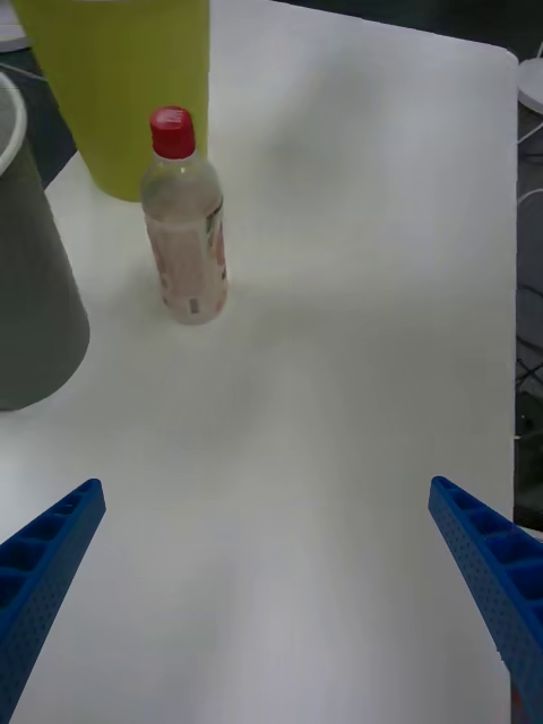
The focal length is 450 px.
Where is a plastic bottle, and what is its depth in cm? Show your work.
Location: (186, 220)
Opposite edges: (146, 223), (223, 207)
Size in pixels = sqrt((223 - 146)**2 + (223 - 207)**2) = 79 px
Real size ~ 6.5 cm
Depth = focal length * real size / size in pixels = 450 * 6.5 / 79 = 37.0 cm
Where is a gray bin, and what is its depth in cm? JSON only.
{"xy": [28, 304], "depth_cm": 33.7}
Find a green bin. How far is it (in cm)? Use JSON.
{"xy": [123, 89], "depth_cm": 43.2}
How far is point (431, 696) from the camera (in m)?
0.33
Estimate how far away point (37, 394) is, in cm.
41.5
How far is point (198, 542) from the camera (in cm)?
37.0
